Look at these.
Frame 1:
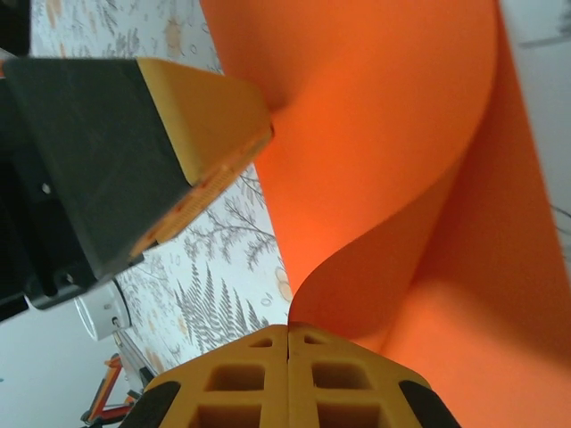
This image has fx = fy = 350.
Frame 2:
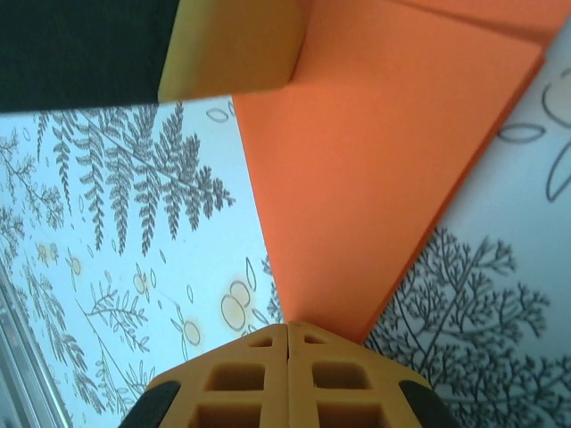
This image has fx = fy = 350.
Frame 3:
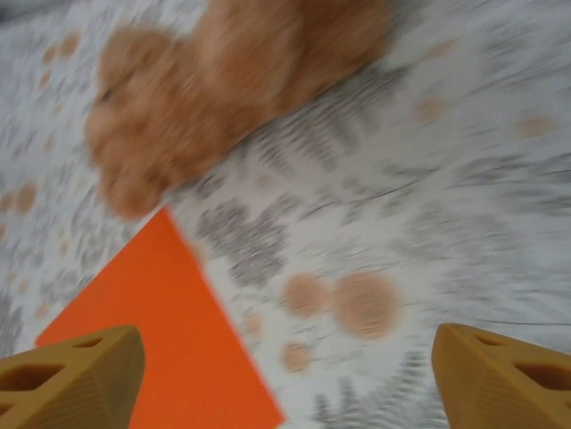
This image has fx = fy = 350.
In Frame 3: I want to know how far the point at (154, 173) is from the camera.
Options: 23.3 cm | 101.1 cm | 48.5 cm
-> 23.3 cm
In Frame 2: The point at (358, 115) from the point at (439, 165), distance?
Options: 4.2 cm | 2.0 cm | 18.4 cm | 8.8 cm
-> 2.0 cm
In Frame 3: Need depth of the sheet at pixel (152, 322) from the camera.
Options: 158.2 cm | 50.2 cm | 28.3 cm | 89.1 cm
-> 28.3 cm
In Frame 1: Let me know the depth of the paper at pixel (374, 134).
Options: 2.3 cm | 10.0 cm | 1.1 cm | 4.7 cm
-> 10.0 cm
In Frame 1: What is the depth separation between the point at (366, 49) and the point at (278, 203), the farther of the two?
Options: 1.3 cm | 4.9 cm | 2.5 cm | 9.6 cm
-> 4.9 cm
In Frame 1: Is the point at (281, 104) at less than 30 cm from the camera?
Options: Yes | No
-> Yes
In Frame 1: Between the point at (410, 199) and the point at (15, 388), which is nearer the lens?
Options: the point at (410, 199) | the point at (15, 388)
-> the point at (410, 199)
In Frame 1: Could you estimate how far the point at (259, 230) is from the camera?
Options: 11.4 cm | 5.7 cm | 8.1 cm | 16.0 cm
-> 16.0 cm
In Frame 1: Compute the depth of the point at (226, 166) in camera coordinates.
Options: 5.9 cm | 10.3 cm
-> 10.3 cm
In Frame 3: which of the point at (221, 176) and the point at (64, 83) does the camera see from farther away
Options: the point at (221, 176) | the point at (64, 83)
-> the point at (64, 83)
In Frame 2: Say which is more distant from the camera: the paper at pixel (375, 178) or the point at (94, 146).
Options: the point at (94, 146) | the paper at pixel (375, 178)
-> the point at (94, 146)
